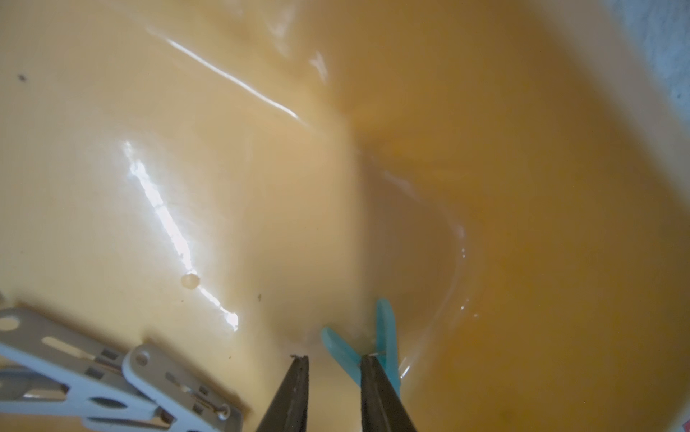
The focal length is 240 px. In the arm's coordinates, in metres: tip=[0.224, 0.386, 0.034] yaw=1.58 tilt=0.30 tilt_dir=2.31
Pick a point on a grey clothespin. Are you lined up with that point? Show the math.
Grey clothespin: at (112, 388)
Where the gripper would land: (331, 346)
Offset right in the image ~ -0.078 m
Offset up in the image ~ 0.002 m
Image right, in the arm's axes = (cos(yaw), sin(yaw)) = (cos(1.58), sin(1.58)) = (-0.009, 1.000)
Image up, in the arm's axes = (-sin(yaw), cos(yaw)) = (-1.000, -0.009)
Move = offset right * image right + offset up * image up = -0.078 * (-0.009, 1.000) + 0.002 * (-1.000, -0.009) = (-0.001, -0.078) m
Target = tip + move = (0.224, 0.386) + (-0.001, -0.078) = (0.223, 0.308) m
Length of the move = sqrt((-0.001)**2 + (-0.078)**2) = 0.078 m
Lined up (within 0.02 m)? 0.078 >= 0.02, so no
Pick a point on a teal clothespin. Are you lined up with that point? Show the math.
Teal clothespin: at (385, 336)
Where the gripper would land: (331, 346)
Offset right in the image ~ 0.024 m
Offset up in the image ~ 0.002 m
Image right, in the arm's axes = (cos(yaw), sin(yaw)) = (cos(1.58), sin(1.58)) = (-0.009, 1.000)
Image up, in the arm's axes = (-sin(yaw), cos(yaw)) = (-1.000, -0.009)
Move = offset right * image right + offset up * image up = 0.024 * (-0.009, 1.000) + 0.002 * (-1.000, -0.009) = (-0.002, 0.024) m
Target = tip + move = (0.224, 0.386) + (-0.002, 0.024) = (0.222, 0.410) m
Length of the move = sqrt((-0.002)**2 + 0.024**2) = 0.024 m
Lined up (within 0.02 m)? 0.024 >= 0.02, so no
